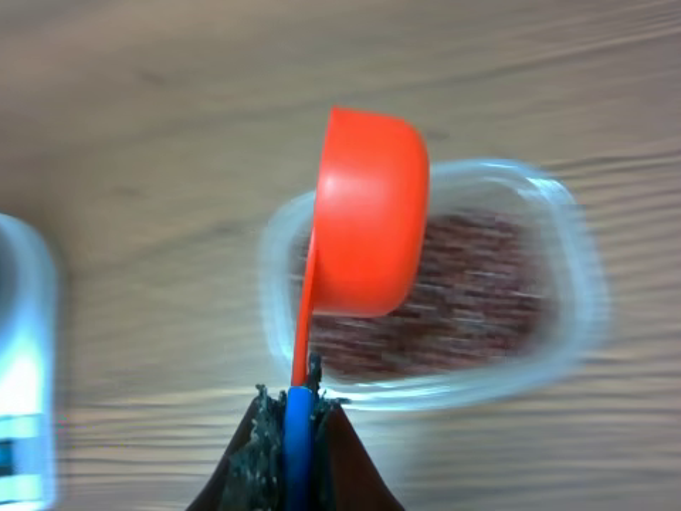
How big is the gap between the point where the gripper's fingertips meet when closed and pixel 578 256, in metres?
0.183

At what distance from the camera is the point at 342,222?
113 mm

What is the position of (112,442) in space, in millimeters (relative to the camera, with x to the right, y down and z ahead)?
(-155, 127, 302)

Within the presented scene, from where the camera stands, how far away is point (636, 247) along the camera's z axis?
0.299m

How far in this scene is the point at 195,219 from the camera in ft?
1.123

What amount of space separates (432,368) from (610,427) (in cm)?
11.0

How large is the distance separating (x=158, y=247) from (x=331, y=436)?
301 millimetres

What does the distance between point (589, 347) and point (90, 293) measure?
13.49 inches

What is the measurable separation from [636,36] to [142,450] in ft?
1.474

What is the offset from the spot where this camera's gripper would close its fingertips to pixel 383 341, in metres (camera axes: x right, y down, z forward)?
(0.031, 0.014, 0.169)

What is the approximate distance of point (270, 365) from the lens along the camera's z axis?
0.999 ft

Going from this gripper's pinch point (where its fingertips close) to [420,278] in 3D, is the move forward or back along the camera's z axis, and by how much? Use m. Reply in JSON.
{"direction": "forward", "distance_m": 0.186}

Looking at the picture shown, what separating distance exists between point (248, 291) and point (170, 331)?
0.063 metres

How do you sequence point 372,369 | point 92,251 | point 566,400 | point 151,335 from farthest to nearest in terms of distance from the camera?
point 92,251
point 151,335
point 566,400
point 372,369

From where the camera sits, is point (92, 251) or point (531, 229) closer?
point (531, 229)

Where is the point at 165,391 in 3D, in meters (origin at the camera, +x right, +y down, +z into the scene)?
(-0.120, 0.093, 0.308)

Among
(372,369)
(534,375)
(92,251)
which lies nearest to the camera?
(534,375)

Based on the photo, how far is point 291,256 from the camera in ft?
0.832

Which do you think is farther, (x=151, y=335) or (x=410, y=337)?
(x=151, y=335)

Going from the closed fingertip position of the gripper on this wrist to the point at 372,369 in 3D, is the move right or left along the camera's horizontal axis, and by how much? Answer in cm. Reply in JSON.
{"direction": "right", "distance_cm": 2.4}

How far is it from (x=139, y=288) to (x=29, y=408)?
105 millimetres

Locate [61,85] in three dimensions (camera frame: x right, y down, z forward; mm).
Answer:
(-252, -154, 397)

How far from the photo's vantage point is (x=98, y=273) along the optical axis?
339mm

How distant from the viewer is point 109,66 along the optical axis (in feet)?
1.300

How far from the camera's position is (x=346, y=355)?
0.257 metres

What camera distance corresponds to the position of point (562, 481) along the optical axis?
267 mm
